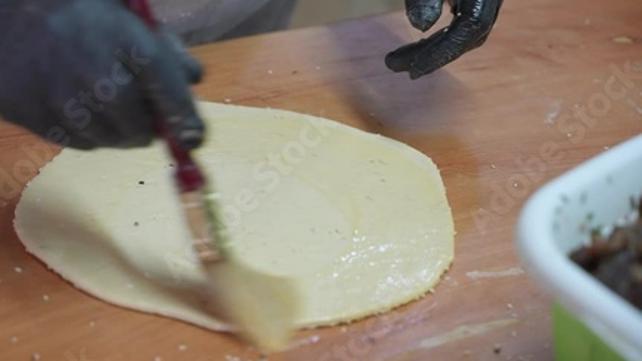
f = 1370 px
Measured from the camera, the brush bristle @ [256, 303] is 79.4 centimetres away.
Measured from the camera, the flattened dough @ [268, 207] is 89.1 centimetres away.
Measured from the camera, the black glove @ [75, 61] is 74.1 centimetres away.
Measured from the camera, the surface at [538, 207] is 66.8 centimetres away.
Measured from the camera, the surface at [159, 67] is 72.8 centimetres away.
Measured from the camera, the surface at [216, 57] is 107.2 centimetres away.
